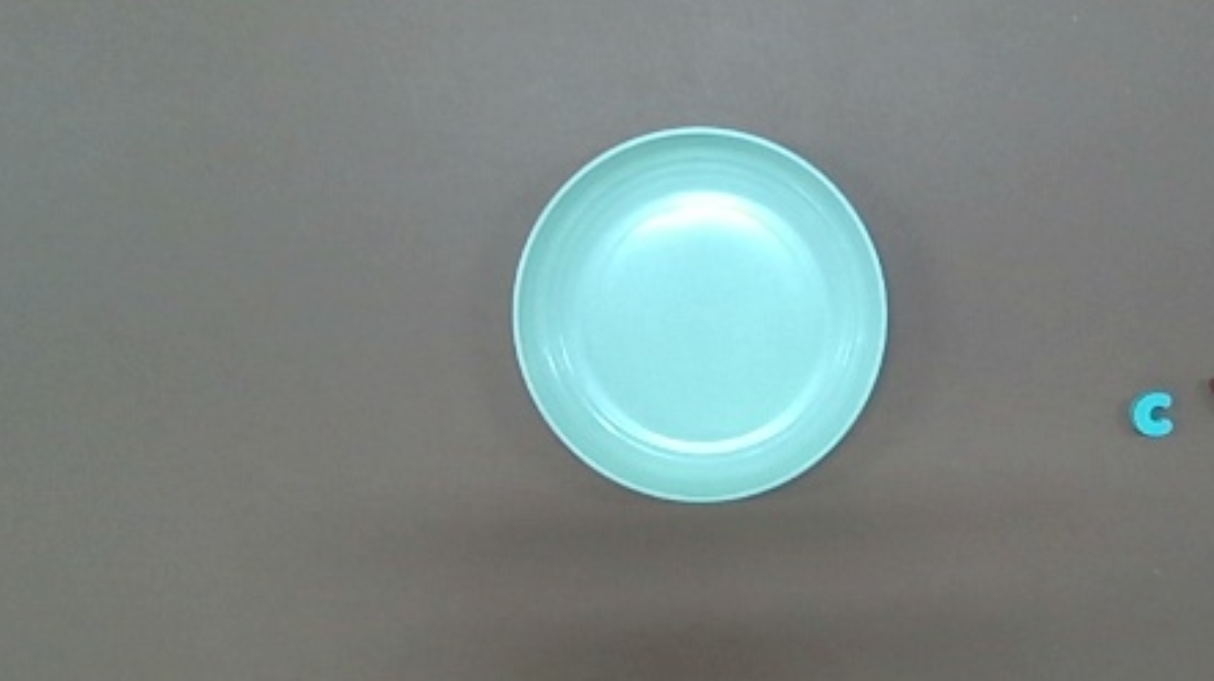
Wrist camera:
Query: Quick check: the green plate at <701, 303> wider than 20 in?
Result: no
